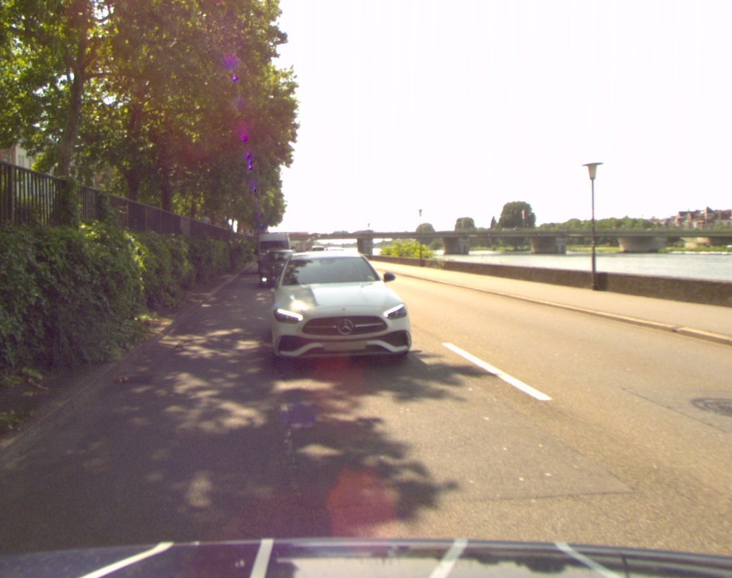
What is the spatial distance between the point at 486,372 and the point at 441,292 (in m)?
13.2

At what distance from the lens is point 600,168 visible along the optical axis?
19.2 meters

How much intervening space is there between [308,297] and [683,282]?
1140cm

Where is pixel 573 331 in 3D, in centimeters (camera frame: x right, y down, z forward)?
(383, 77, 1205)

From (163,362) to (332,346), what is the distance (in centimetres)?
277

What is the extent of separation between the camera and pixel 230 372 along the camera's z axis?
770cm

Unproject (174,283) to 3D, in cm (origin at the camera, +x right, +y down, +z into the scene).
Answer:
(-522, -15, 1463)

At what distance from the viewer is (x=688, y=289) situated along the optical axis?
15.4 meters

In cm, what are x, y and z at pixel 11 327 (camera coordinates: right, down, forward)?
(-374, 41, 547)

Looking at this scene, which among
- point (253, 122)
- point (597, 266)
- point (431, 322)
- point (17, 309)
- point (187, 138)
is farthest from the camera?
point (253, 122)

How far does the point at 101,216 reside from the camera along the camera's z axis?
10540mm

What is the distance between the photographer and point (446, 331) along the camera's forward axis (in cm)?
1131

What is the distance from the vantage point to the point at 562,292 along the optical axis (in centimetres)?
1957

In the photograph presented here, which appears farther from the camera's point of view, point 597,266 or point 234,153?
point 234,153

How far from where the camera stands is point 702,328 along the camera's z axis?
39.7ft

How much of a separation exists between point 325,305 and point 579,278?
47.3 ft

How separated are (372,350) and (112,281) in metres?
4.22

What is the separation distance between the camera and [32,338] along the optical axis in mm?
6254

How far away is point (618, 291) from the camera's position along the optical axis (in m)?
18.3

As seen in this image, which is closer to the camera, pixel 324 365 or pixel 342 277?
pixel 324 365

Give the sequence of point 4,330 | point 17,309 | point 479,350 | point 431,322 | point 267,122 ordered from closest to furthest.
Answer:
point 4,330 < point 17,309 < point 479,350 < point 431,322 < point 267,122

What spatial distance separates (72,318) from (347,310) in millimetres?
3680

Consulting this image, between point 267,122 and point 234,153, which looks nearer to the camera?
point 267,122
